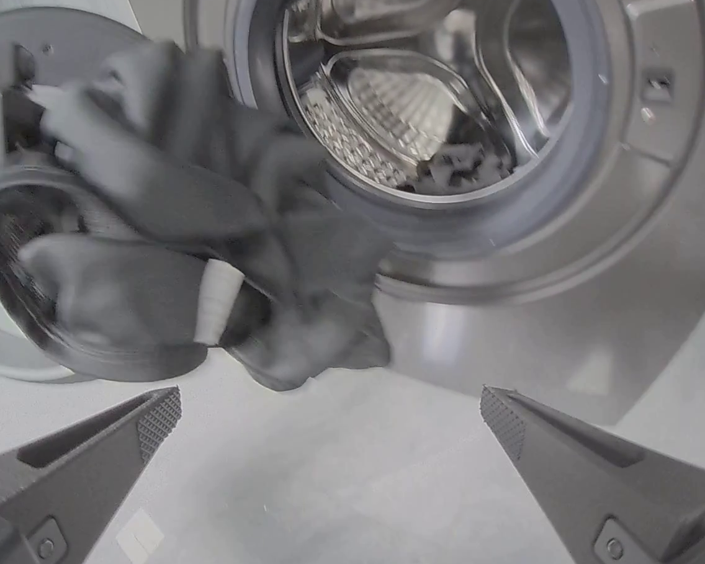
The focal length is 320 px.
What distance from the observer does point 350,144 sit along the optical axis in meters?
0.563

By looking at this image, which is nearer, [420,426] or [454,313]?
[454,313]

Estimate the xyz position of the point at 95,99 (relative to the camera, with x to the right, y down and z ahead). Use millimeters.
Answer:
(-105, -71, 93)

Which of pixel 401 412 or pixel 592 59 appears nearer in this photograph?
pixel 592 59

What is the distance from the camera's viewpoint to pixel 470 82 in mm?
419

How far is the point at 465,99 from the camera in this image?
44.9 centimetres

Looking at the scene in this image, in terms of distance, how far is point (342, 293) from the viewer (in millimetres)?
204

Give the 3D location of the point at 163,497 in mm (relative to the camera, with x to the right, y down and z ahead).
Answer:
(-325, 404, 478)

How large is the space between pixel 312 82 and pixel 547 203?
475 mm

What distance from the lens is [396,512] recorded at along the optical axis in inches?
16.42

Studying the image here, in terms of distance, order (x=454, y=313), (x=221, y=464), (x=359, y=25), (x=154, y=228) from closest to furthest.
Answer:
(x=154, y=228)
(x=454, y=313)
(x=359, y=25)
(x=221, y=464)

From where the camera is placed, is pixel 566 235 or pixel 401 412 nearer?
pixel 566 235

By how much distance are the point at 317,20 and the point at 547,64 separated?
0.393m

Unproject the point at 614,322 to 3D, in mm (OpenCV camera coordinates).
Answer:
(248, 46, 264)

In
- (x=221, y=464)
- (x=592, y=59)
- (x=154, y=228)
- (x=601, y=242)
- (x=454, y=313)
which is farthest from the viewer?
(x=221, y=464)

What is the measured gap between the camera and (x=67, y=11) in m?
0.164

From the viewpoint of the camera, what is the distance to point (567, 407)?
39.4 centimetres

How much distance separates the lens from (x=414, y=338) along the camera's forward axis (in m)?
0.446

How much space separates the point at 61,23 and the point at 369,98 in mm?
496

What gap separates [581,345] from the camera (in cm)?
30.5

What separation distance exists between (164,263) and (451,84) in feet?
1.638

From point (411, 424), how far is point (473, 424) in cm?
9.5

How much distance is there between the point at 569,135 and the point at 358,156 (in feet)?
1.384
